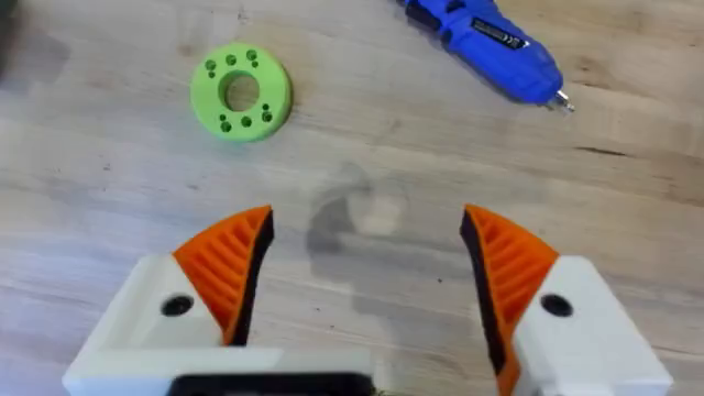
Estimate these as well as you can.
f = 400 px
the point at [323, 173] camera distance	388 mm
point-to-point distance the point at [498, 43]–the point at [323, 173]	192 mm
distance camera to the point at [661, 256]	384 mm
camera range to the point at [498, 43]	341 mm
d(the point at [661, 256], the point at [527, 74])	222 mm
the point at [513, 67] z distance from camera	343 mm
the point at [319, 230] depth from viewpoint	389 mm
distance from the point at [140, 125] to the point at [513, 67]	349 mm
